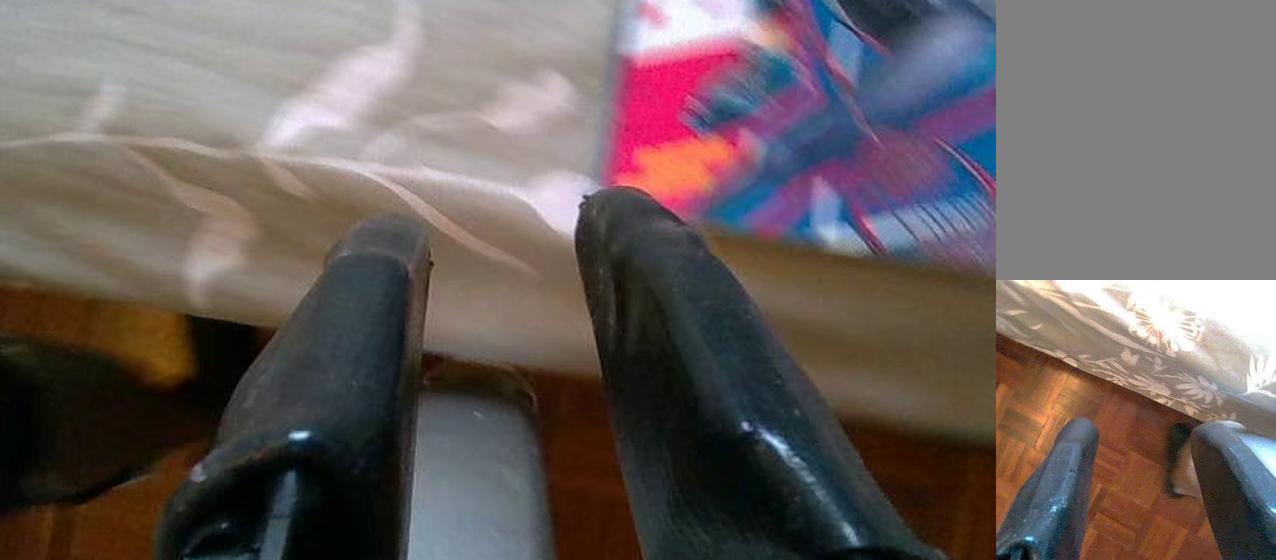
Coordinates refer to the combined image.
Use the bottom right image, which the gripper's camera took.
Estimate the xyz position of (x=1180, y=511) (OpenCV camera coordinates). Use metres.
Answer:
(0.128, 0.268, 0.687)

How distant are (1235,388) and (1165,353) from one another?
0.093m

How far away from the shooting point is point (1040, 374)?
695mm

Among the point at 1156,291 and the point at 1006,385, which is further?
the point at 1006,385

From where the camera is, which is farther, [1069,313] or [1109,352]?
[1109,352]

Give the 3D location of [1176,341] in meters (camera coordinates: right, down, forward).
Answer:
(0.044, -0.087, 0.260)

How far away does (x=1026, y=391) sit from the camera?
70.3 cm

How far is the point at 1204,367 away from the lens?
271 millimetres

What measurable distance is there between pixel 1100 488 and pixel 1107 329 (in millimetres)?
530

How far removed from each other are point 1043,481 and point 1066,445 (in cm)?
1.5

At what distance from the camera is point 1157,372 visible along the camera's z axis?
1.116 feet

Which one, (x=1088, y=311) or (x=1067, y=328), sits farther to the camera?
(x=1067, y=328)

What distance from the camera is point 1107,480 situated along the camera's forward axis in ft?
2.303

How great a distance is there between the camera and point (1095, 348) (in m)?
0.353

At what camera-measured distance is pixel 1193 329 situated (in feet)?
0.808

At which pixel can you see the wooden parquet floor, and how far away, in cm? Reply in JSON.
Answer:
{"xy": [1010, 420], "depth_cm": 71.1}

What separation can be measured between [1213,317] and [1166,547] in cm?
67.2

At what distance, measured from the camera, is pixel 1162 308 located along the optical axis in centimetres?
24.4
